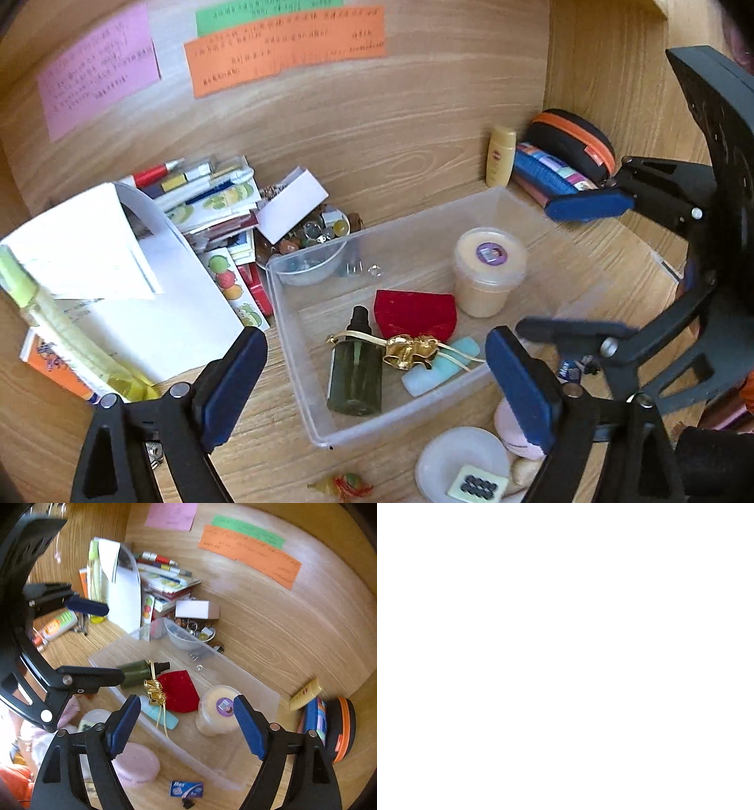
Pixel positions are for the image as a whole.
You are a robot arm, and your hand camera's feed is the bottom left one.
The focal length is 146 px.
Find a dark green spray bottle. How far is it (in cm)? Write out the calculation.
Location: (139, 671)
Endpoints: (141, 660), (146, 680)
Size in pixels = √((146 − 141)² + (680 − 660)²) = 21 px
Actual size ≈ 3.4 cm
Distance = focal length × actual size / size in pixels = 146 × 3.4 / 21 = 23.6 cm
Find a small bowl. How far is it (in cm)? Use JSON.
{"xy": [182, 639], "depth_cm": 27.3}
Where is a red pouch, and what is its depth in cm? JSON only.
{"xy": [180, 692], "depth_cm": 23.7}
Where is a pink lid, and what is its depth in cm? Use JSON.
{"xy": [138, 765], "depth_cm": 12.4}
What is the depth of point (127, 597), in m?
0.27
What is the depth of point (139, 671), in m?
0.22
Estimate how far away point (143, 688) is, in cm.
24.2
